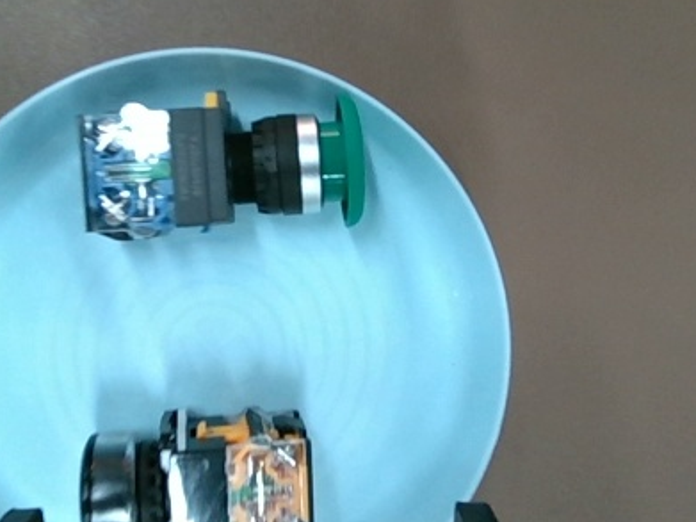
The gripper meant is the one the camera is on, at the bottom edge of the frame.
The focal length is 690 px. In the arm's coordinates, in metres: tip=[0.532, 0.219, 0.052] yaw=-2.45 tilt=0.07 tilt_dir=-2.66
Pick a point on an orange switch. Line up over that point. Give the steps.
Orange switch: at (214, 478)
Going straight down, the gripper lands at: (254, 462)
Error right in the image ≈ -0.010 m
Error up in the image ≈ -0.003 m
Image right, in the arm's axes = (cos(yaw), sin(yaw)) = (cos(-2.45), sin(-2.45)) = (-0.770, -0.638)
Image up, in the arm's axes = (-sin(yaw), cos(yaw)) = (0.638, -0.770)
Move = error right * image right + error up * image up = -0.010 * (-0.770, -0.638) + (-0.003) * (0.638, -0.770) = (0.006, 0.009) m
Target = tip + move = (0.532, 0.219) + (0.006, 0.009) = (0.538, 0.228) m
Length of the move = sqrt(0.006^2 + 0.009^2) = 0.011 m
Already lined up (within 0.02 m)? 0.011 < 0.02, so yes
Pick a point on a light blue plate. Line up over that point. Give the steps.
Light blue plate: at (16, 358)
Going straight down, the gripper lands at: (254, 462)
Error right in the image ≈ -0.074 m
Error up in the image ≈ 0.027 m
Image right, in the arm's axes = (cos(yaw), sin(yaw)) = (cos(-2.45), sin(-2.45)) = (-0.770, -0.638)
Image up, in the arm's axes = (-sin(yaw), cos(yaw)) = (0.638, -0.770)
Move = error right * image right + error up * image up = -0.074 * (-0.770, -0.638) + 0.027 * (0.638, -0.770) = (0.074, 0.026) m
Target = tip + move = (0.532, 0.219) + (0.074, 0.026) = (0.606, 0.245) m
Length of the move = sqrt(0.074^2 + 0.026^2) = 0.078 m
Already lined up (within 0.02 m)? 0.078 >= 0.02, so no
